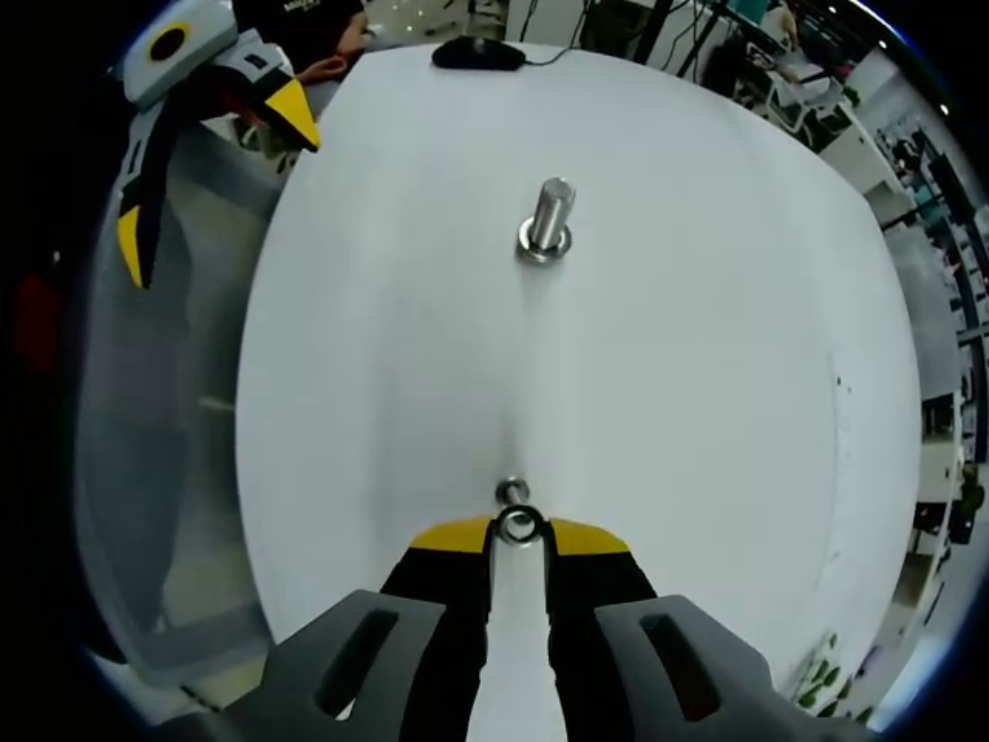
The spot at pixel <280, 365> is 0 centimeters above the table.
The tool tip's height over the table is 7 centimeters.
